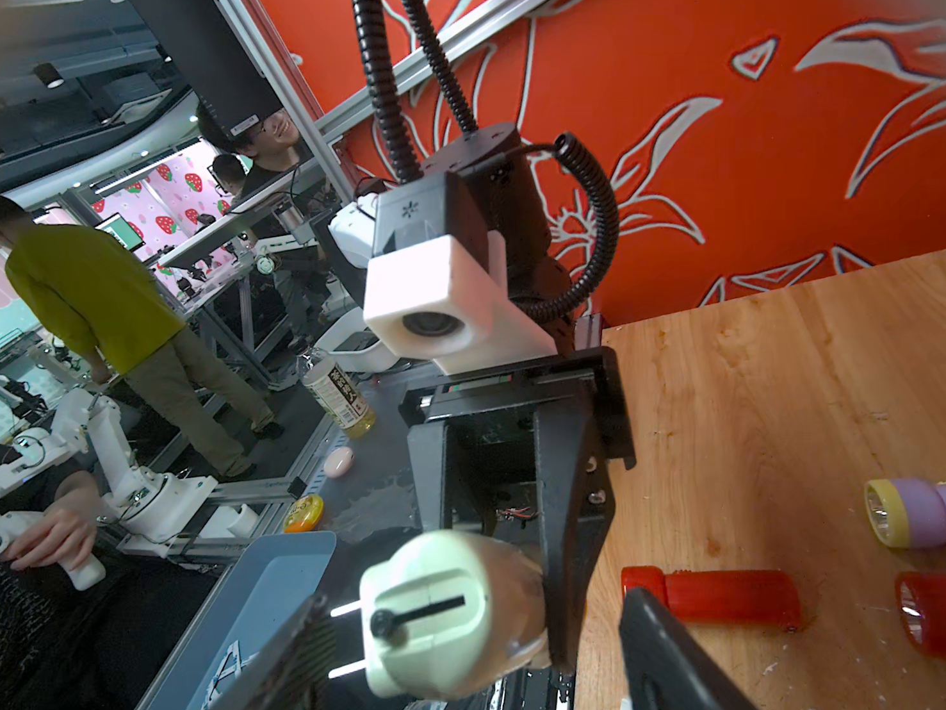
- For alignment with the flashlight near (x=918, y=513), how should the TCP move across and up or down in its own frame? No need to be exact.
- Right by 0.31 m, down by 0.13 m
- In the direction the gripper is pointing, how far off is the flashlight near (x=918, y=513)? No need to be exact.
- 0.17 m
